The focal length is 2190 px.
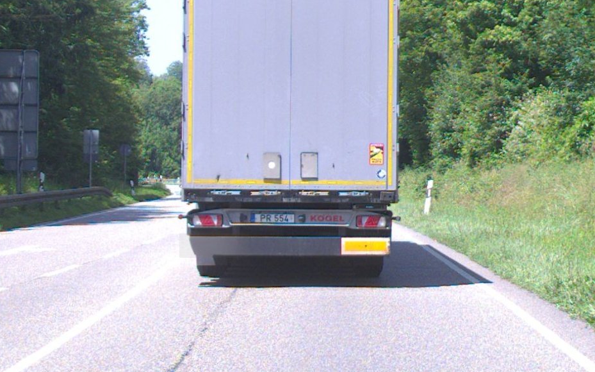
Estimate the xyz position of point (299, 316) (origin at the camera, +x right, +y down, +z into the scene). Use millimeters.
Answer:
(21, 1208, 20511)

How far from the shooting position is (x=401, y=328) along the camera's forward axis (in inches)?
766

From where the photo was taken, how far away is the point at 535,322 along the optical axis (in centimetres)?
2029

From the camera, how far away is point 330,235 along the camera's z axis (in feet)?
89.7

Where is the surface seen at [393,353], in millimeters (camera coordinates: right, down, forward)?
(737, 1268, 16811)

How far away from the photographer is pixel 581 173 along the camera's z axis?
167 feet

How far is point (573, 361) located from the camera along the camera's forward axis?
638 inches

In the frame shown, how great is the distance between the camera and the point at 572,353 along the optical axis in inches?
660

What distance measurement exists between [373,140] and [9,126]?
142 feet

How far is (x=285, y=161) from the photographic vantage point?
81.8 feet

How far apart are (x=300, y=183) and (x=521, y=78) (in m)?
53.1

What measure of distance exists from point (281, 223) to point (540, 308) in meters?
4.29

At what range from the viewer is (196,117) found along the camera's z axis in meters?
24.8

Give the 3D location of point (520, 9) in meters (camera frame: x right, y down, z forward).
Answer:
(8.10, -6.36, 79.48)

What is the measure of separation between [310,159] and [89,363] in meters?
9.54

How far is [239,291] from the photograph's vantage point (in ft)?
80.9
